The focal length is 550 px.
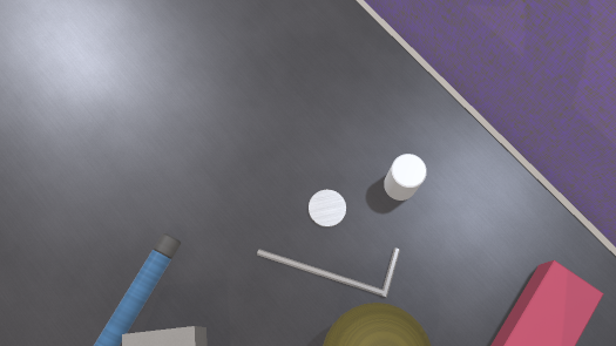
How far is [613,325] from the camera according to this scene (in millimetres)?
310

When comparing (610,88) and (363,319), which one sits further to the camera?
(610,88)

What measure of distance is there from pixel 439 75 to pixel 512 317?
81.0 centimetres

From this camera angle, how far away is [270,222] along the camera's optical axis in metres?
0.33

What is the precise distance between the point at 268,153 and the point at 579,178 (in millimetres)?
751

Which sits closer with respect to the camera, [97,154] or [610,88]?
[97,154]

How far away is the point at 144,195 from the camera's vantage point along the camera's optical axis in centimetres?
33.0

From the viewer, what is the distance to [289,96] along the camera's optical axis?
349 millimetres

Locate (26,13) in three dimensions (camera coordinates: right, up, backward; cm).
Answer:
(-18.2, 10.3, -36.4)

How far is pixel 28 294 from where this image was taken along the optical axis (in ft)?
1.03

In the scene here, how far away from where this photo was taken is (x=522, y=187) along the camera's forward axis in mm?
334

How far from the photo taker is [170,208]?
0.33 metres

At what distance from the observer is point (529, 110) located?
35.42 inches

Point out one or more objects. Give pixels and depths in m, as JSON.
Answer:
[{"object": "marker", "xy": [126, 312], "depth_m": 0.299}, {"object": "cylinder", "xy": [405, 176], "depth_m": 0.303}, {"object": "coin", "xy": [326, 208], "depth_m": 0.327}, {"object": "hex key", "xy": [338, 277], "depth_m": 0.314}]

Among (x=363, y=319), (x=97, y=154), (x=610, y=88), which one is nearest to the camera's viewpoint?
(x=363, y=319)

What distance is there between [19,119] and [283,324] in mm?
203

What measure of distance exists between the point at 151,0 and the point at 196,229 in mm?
158

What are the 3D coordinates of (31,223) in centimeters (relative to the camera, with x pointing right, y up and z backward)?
(-16.0, -2.9, -32.5)
